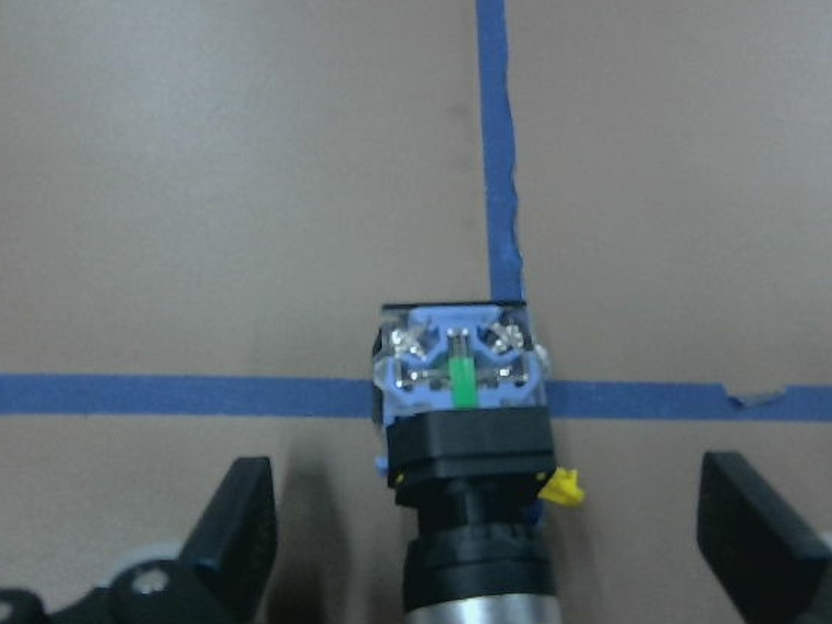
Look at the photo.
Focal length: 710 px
hand-frame displacement to the button at (461,443) (inches; positive means right and down and forward) = [-0.2, -0.6, -0.7]
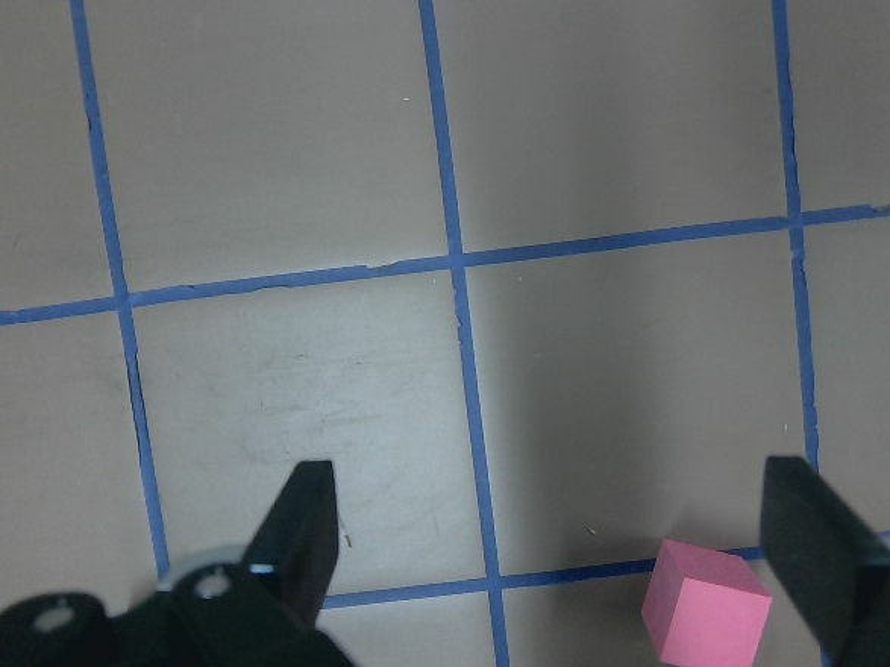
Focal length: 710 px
hand-frame displacement to the pink cube (inches; positive means right and down and forward) = [4.6, 8.3, 10.2]
